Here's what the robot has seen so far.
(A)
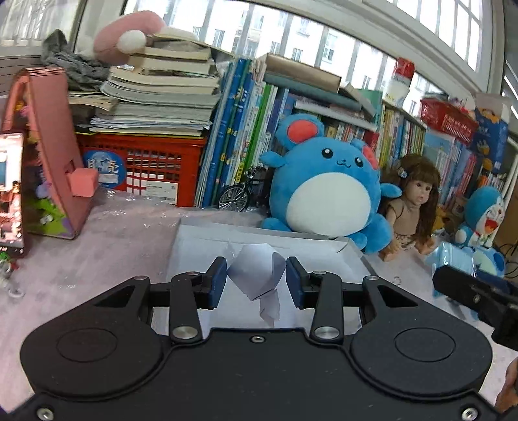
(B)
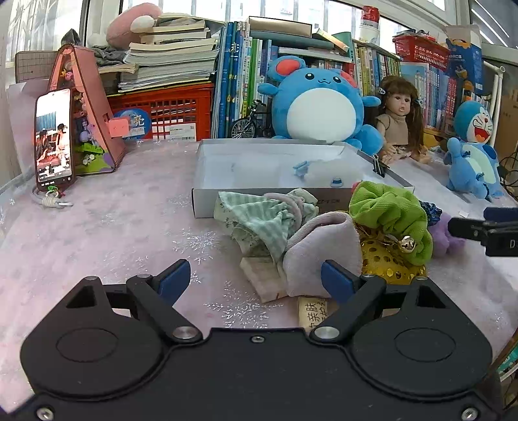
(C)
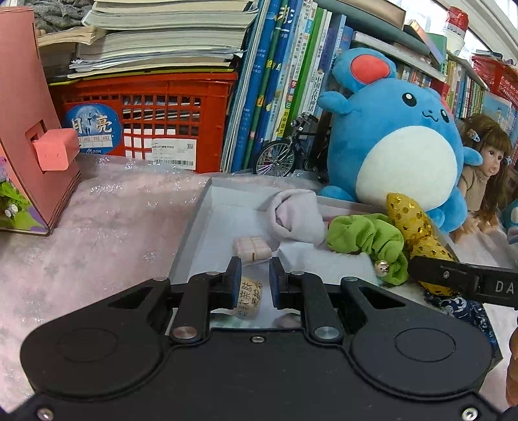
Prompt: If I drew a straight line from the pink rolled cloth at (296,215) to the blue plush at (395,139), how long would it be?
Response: Roughly 5.5 inches in a straight line.

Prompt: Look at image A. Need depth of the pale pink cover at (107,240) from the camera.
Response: Roughly 11.9 inches.

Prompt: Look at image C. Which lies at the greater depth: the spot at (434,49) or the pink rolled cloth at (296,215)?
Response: The spot at (434,49), it's more distant.

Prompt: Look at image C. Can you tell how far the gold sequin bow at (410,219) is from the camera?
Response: It's about 7.2 inches away.

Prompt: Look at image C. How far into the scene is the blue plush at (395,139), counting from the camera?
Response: Approximately 8.8 inches.

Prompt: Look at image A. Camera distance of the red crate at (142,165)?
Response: Around 15.7 inches.

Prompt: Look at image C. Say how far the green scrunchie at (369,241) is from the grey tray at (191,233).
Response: Best guess: 5.7 inches.

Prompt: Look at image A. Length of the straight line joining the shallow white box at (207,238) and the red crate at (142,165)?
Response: Around 7.1 inches, point to point.

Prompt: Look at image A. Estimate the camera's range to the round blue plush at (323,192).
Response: 14.6 inches, roughly.

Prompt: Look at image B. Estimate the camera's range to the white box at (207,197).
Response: Roughly 9.7 inches from the viewpoint.

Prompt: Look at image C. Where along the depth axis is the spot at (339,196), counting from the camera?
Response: 11.2 inches or so.

